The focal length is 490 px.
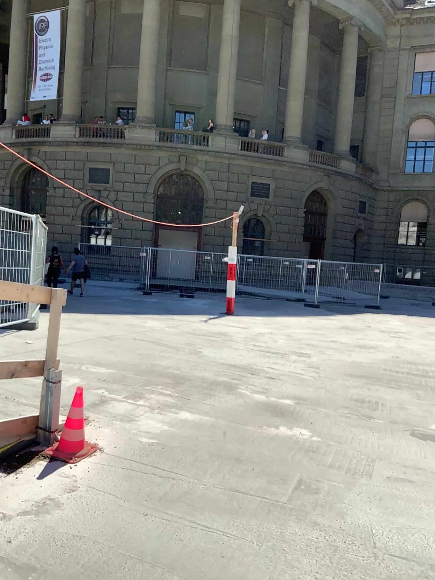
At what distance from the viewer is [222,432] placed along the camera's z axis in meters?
3.88

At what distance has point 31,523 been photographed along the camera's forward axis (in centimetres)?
259

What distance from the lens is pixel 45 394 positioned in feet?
11.7

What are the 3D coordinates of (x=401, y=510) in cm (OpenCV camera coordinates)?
(110, 133, 292)

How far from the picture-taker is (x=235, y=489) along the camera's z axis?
9.98ft

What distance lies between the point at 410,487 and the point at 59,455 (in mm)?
2369

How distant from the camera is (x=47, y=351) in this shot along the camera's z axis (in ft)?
11.6

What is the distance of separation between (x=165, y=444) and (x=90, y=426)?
67 centimetres

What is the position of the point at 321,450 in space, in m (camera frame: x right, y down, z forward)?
(0.77, 1.22, 3.64)

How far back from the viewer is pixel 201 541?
2.52m

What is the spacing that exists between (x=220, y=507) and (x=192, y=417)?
4.44ft

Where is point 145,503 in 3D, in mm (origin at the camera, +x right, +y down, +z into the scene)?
(-431, 1259, 2846)

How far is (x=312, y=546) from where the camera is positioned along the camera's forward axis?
2.53 m

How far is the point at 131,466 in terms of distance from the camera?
3277 millimetres

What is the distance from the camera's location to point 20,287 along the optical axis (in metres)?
3.35
